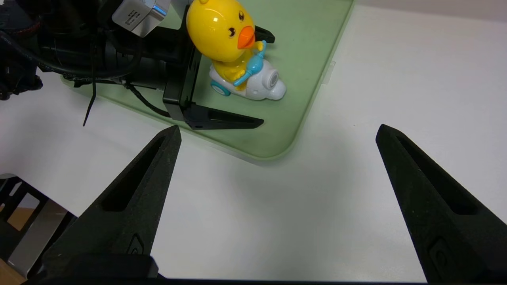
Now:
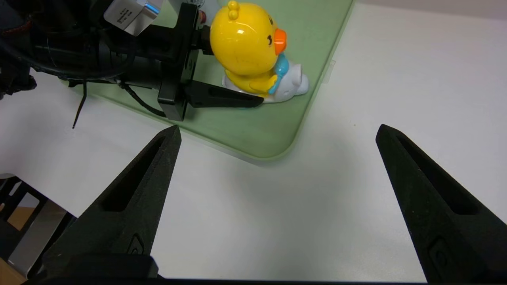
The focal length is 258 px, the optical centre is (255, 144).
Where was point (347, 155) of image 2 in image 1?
[347, 155]
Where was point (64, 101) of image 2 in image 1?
[68, 103]
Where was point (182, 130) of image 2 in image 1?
[182, 129]
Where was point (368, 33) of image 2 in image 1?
[368, 35]
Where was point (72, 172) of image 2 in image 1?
[73, 172]
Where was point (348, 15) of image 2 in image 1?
[348, 17]
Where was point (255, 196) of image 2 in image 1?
[255, 196]
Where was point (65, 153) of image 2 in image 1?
[67, 153]
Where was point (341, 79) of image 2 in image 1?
[341, 80]
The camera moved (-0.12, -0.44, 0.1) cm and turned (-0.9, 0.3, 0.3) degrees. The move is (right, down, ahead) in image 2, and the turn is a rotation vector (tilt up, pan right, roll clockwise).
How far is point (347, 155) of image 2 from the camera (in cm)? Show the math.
Same point in image 1: (347, 155)
Lens distortion: small
Without the rotation = (347, 155) rotated by (0.9, -0.3, -0.3) degrees = (345, 150)
Shift in y = 150 - 155 = -5 px, too small to triangulate
Depth by eye ≈ 25.1 cm
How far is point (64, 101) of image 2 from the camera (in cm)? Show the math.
Same point in image 1: (68, 103)
Lens distortion: small
Without the rotation = (68, 103) rotated by (0.9, -0.3, -0.3) degrees = (65, 100)
Shift in x = 65 - 64 = 1 px, too small to triangulate
Depth by eye ≈ 37.7 cm
